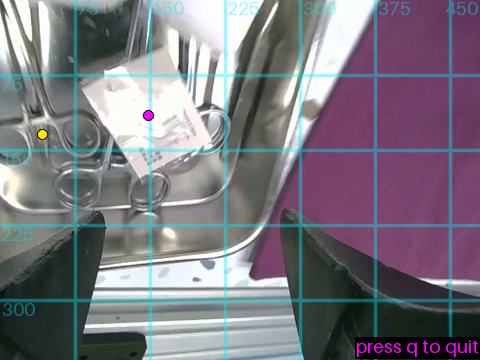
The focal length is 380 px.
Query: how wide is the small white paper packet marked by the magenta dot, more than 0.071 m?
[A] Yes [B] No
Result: B
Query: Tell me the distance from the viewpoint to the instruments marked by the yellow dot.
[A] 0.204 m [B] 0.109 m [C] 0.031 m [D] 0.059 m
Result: A
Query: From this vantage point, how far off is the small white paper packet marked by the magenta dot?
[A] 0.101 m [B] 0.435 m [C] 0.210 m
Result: C
